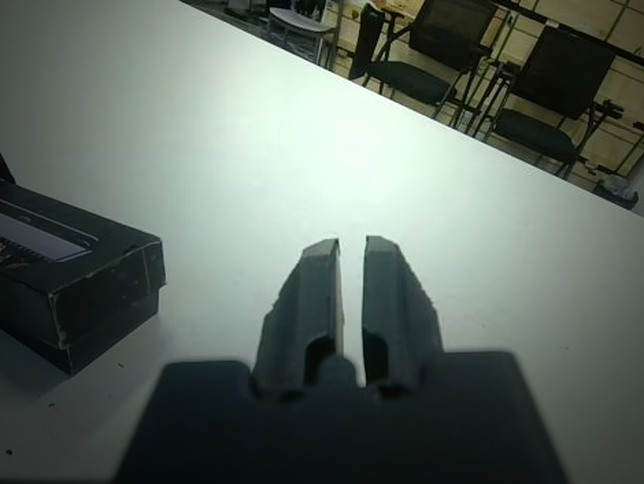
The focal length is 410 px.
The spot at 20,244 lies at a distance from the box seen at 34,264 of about 0.7 inches.
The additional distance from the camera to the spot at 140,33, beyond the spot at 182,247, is 12.4 inches.
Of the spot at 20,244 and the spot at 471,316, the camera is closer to the spot at 20,244.
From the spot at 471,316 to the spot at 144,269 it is 8.3 inches.
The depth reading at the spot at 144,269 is 7.5 inches.
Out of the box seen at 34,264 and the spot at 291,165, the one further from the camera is the spot at 291,165.
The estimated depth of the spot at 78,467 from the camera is 5.9 inches.
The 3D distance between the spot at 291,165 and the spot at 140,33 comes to 13.7 inches.
